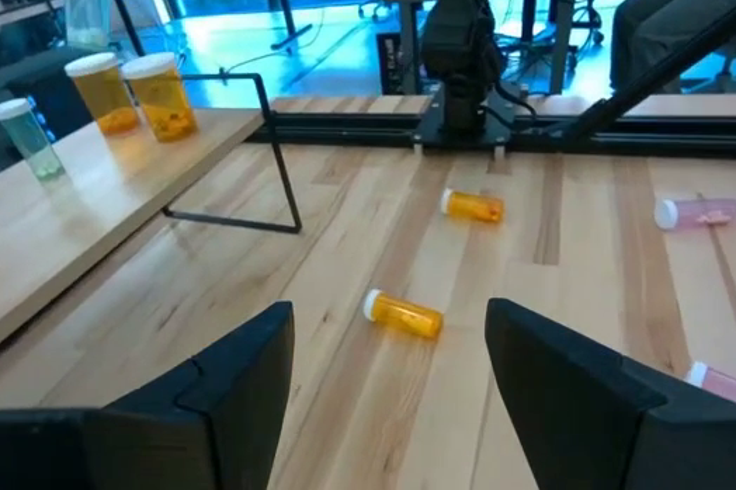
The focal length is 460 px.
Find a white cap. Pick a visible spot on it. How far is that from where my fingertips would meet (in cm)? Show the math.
Where the fingertips would meet: at (389, 321), depth ≈ 11.0 cm
White cap: at (97, 62), depth ≈ 41.4 cm
Forward = object depth - fingertip depth = 41.4 - 11.0 = 30.4 cm
Right of the fingertips ≈ -24.0 cm
Down from the fingertips ≈ -18.4 cm
Total distance = sqrt(forward^2 + right^2 + down^2) = sqrt(30.4^2 + (-24.0)^2 + (-18.4)^2) = 42.9 cm
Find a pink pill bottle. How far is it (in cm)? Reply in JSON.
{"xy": [694, 214], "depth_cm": 42.9}
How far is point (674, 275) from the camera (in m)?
0.392
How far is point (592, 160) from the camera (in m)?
0.557
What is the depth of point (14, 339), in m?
0.450
